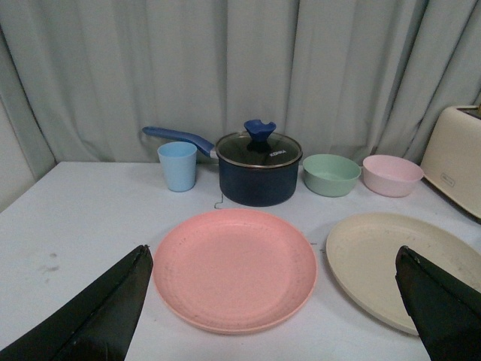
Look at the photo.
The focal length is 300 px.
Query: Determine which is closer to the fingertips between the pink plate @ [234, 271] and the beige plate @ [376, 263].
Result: The pink plate
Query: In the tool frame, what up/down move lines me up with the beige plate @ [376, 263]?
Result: Down 25.1 cm
